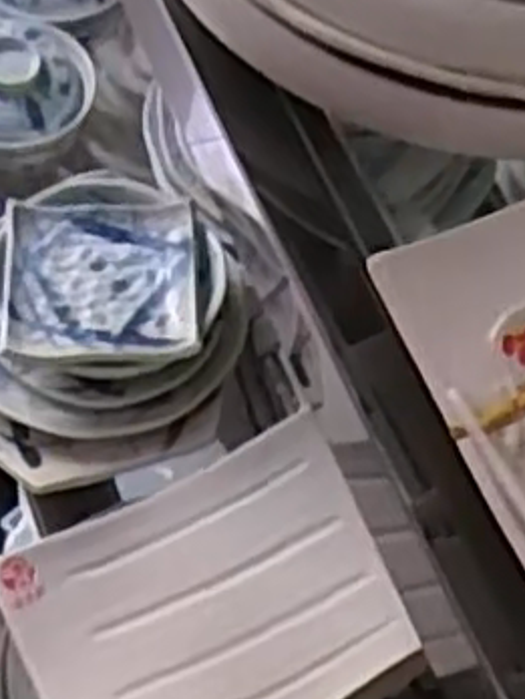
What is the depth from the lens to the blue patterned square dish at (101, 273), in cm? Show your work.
Opposite edges: (3, 284), (197, 284)
Actual span across the line of sight ≈ 12.5 cm
Apparent span = 197 − 3 = 194 px
Focal length ≈ 1290 px
Distance = focal length × actual span / apparent span = 1290 × 12.5 / 194 = 83.1 cm
